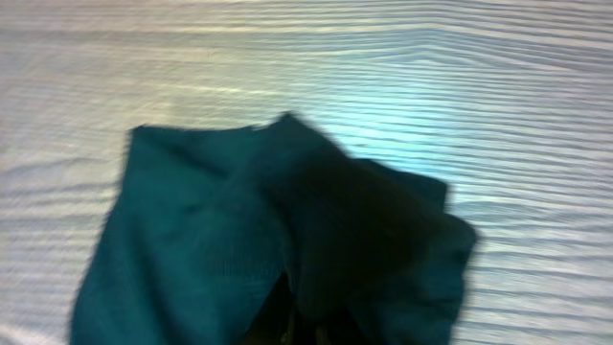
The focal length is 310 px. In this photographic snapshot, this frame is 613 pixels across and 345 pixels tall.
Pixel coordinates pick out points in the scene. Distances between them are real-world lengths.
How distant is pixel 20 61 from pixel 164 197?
0.524ft

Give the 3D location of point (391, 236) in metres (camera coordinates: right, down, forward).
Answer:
(0.051, 0.038, 0.180)

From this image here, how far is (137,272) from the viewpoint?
19.4cm

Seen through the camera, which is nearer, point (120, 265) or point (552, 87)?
point (552, 87)

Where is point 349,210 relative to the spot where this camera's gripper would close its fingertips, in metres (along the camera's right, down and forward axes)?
(0.027, -0.012, 0.089)

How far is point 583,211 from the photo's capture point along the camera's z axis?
6.59 inches

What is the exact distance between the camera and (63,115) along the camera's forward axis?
21.9 centimetres

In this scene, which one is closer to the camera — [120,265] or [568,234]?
[568,234]

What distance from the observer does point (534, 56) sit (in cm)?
17.9

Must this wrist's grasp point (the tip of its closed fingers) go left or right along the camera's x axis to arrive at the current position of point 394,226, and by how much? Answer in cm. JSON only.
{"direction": "right", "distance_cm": 5.3}

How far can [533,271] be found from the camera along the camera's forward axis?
168 millimetres

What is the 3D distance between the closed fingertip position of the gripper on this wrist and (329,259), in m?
0.086

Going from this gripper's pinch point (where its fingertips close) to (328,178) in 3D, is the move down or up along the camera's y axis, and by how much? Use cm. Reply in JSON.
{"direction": "up", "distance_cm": 3.0}

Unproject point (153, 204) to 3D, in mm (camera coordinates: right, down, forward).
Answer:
(-96, 21, 198)

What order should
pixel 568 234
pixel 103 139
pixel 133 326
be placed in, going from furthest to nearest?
pixel 103 139, pixel 133 326, pixel 568 234

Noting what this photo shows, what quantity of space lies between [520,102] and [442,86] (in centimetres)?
4.4

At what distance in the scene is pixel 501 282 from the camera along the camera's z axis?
0.170 metres

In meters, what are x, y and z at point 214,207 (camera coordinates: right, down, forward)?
(-0.055, 0.022, 0.191)

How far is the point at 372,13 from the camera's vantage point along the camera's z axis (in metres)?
0.195

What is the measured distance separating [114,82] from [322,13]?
0.151 m

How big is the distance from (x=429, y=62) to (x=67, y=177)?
252mm

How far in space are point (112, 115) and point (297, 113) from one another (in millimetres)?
130

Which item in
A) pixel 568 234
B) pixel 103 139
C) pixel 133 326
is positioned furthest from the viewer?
pixel 103 139

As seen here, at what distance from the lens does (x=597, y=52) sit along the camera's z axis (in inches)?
6.87

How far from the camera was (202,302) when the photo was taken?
18.8cm

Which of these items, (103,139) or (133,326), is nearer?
(133,326)

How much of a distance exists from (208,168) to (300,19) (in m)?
0.113
